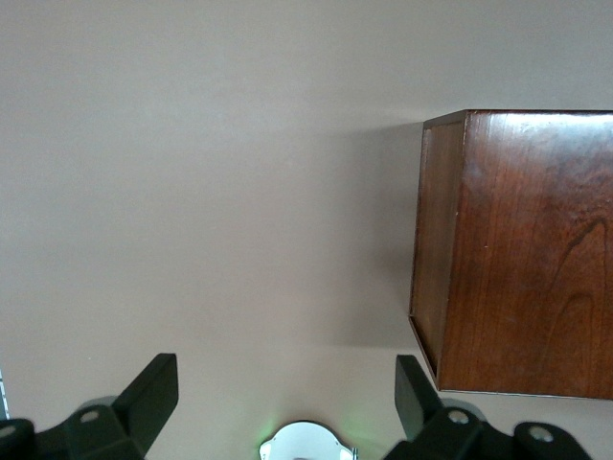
Give the depth of point <15, 174> relative to the camera. Measure in cm. Leave out the unit.
67.5
Give the depth of point <20, 204> relative to the camera. Measure in cm. Leave out the unit.
68.8
Give the depth of point <465, 162> relative to the camera. Measure in cm. Leave out the unit.
40.8
Give the depth of point <442, 148> relative to the camera. Measure in cm. Leave out the unit.
49.0
Give the depth of point <510, 339> relative to the camera. Measure in cm. Leave out the unit.
44.9
Give the depth of point <39, 56> relative to the camera. Measure in cm. Leave out the unit.
62.4
